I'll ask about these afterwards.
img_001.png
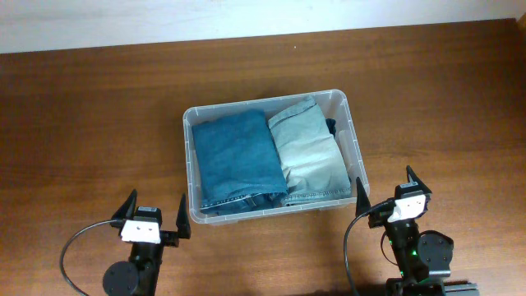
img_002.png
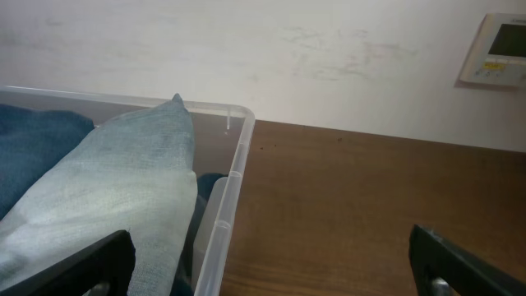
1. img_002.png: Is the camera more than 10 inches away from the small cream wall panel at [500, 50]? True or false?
True
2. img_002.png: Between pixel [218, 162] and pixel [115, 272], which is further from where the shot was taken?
Pixel [218, 162]
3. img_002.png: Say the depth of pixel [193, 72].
Approximately 24 inches
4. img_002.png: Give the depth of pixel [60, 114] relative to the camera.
Approximately 12 inches
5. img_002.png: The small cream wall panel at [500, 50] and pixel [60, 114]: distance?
Approximately 29 inches
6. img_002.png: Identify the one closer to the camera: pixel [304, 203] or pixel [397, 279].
Pixel [397, 279]
